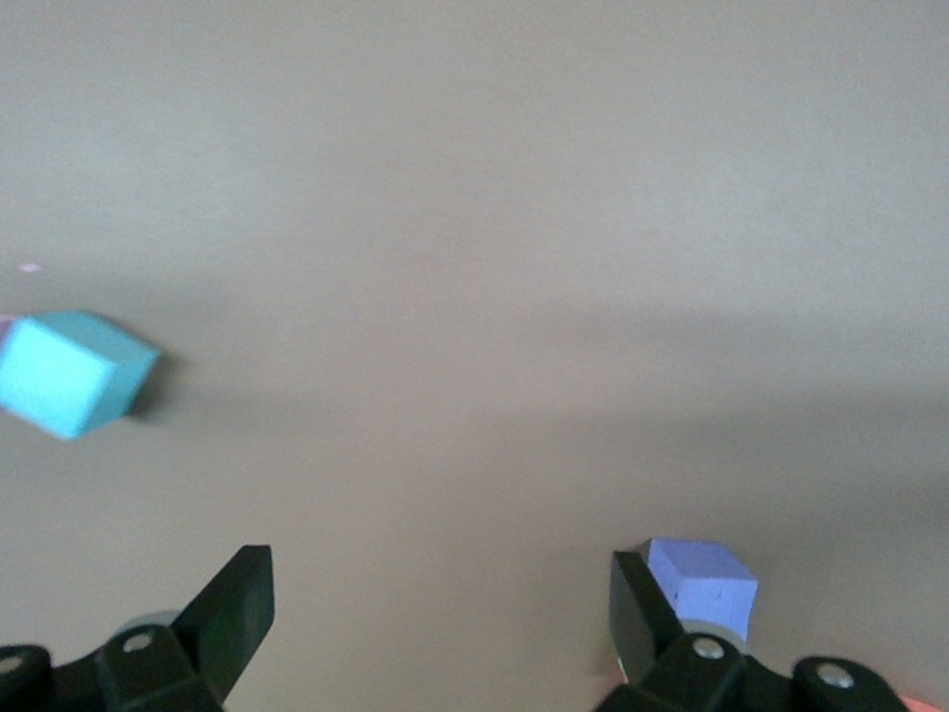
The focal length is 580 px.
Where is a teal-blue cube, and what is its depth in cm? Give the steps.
Location: (74, 371)
Edges: (38, 428), (97, 314)
Apparent size = √((97 − 38)² + (428 − 314)²) = 128 px
Actual size ≈ 8.6 cm
Distance = focal length × actual size ÷ apparent size = 580 × 8.6 ÷ 128 = 39.0 cm
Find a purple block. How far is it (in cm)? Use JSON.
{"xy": [709, 582], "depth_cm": 42.2}
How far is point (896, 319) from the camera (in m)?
0.46
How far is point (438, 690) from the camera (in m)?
0.49
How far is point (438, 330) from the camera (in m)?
0.43
